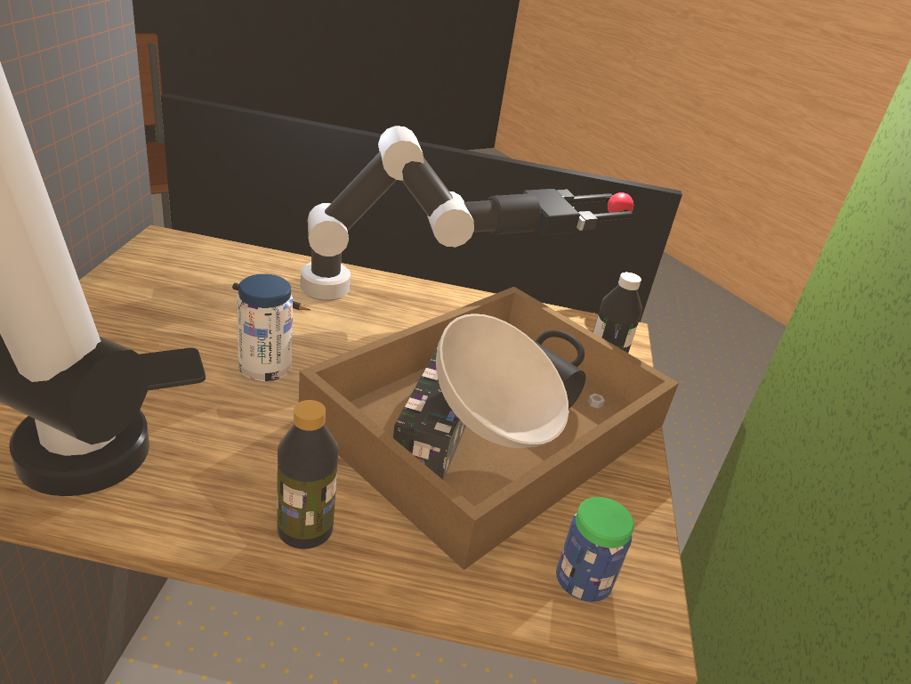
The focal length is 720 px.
Q1. is the bowl located at <500, 382> more distant from the lens than the jar located at <595, 549>
A. No
B. Yes
A1. B.

Q2. Which lies at the greater depth: the bottle located at <307, 478> or pixel <883, 278>?
A. pixel <883, 278>
B. the bottle located at <307, 478>
A2. A.

Q3. Looking at this photo, is pixel <657, 163> or pixel <505, 313> farther from where the picture was taken?
A. pixel <657, 163>
B. pixel <505, 313>
A3. A.

Q4. Compared to pixel <509, 432>, how much farther from the lens is pixel <338, 244>?
A. 421 mm
B. 242 mm
A4. B.

Q5. From where the camera sits, does pixel <810, 51> lie nearer than pixel <42, 357>?
A. Yes
B. No
A5. B.

